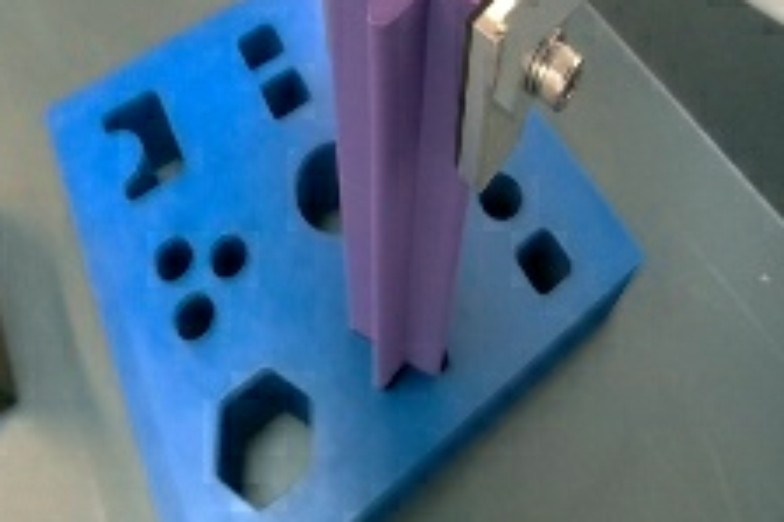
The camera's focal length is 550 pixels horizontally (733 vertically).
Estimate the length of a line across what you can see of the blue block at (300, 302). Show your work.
Actual size ≈ 24.0 cm
Edges: (102, 78), (440, 461)
Apparent size = √((440 − 102)² + (461 − 78)²) = 511 px
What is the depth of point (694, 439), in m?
0.274
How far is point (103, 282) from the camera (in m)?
0.255
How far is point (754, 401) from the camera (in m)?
0.282
